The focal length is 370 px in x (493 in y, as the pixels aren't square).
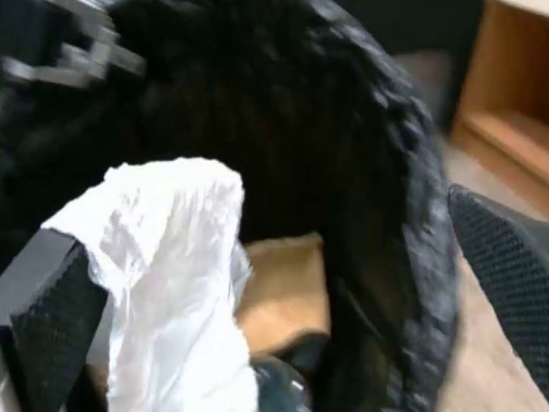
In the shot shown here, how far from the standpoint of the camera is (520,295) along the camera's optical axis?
3.54 inches

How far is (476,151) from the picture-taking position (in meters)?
0.90

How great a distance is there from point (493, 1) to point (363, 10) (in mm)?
324

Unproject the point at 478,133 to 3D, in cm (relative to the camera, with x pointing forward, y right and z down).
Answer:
(88.9, 49.5, -13.2)

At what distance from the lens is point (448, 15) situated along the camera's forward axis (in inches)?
30.74

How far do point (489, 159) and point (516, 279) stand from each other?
2.954ft

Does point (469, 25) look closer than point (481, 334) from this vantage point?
No

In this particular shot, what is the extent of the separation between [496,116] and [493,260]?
0.97 meters

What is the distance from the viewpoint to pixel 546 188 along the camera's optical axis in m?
0.76

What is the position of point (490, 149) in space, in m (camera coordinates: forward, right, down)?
(0.867, 0.510, -0.099)

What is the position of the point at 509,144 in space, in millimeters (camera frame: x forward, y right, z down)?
(826, 530, -104)

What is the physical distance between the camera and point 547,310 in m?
0.08

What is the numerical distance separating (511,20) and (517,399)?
65.9 cm

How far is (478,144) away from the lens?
892 mm

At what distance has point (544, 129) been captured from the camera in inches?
34.51

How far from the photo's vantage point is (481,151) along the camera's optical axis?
88.7 centimetres

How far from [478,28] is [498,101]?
0.17m

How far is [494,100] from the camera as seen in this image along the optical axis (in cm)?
91.0

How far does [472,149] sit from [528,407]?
1.865ft

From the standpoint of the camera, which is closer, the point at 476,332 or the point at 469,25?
the point at 476,332
